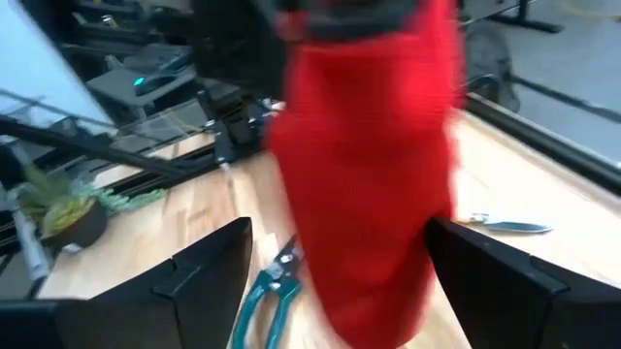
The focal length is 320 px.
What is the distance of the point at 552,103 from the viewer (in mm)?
1902

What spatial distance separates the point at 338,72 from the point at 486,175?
39.1cm

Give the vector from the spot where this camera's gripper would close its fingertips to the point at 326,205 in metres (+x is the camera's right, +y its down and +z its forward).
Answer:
(-0.008, -0.009, -0.015)

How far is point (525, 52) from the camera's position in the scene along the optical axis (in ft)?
8.09

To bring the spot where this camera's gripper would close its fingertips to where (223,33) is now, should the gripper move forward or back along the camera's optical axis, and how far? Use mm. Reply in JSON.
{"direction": "forward", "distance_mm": 19}

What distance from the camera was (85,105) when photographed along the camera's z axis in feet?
10.01

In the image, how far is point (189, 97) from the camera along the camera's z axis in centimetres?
97.2

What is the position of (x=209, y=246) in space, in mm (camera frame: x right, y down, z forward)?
(-28, 19, 81)

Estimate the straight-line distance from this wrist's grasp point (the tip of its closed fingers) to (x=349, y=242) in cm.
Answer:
1.0

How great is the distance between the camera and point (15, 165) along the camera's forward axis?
0.50m

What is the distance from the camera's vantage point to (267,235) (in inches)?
17.06

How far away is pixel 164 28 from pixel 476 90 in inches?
20.71

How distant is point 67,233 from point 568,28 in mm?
3477

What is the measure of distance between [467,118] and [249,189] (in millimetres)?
374

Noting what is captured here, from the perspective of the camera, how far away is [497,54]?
1.59 m

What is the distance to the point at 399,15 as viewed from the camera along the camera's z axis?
77mm

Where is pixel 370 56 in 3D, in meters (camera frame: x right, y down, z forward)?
(0.013, -0.029, 0.078)

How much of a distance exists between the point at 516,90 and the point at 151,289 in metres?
2.53

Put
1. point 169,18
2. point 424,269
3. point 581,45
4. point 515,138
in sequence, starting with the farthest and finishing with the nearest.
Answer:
point 581,45
point 515,138
point 169,18
point 424,269

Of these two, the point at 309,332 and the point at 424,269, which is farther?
the point at 309,332

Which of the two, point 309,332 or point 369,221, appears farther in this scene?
point 309,332

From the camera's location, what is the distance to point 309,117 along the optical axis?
0.279 ft

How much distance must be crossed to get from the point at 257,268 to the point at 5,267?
0.50m

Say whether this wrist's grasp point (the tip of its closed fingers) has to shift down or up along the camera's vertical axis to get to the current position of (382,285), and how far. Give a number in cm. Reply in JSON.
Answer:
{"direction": "down", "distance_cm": 1.9}

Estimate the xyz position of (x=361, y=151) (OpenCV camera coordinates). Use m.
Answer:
(0.012, -0.006, 0.087)

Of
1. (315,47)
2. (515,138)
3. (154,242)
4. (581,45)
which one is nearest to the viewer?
(315,47)

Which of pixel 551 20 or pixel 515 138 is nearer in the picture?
pixel 515 138
